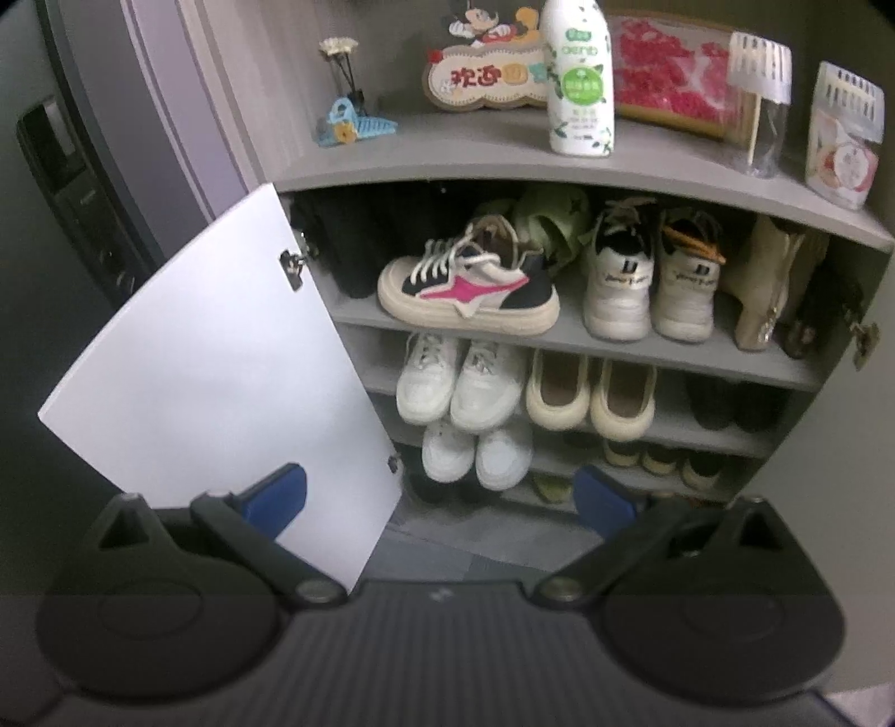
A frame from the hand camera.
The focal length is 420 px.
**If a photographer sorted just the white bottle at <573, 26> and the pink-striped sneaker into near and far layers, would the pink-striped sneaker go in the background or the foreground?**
the background

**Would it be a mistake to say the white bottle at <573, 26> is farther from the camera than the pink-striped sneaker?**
yes

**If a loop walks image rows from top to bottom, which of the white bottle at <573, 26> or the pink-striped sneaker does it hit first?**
the white bottle

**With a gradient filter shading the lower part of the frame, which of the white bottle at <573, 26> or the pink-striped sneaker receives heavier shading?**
the pink-striped sneaker

